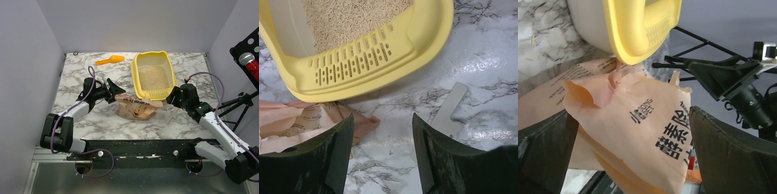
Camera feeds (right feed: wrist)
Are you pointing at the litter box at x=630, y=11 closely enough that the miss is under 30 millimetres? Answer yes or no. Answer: yes
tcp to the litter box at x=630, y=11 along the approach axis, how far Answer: 12.1 centimetres
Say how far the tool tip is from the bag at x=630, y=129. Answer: 1.7 centimetres
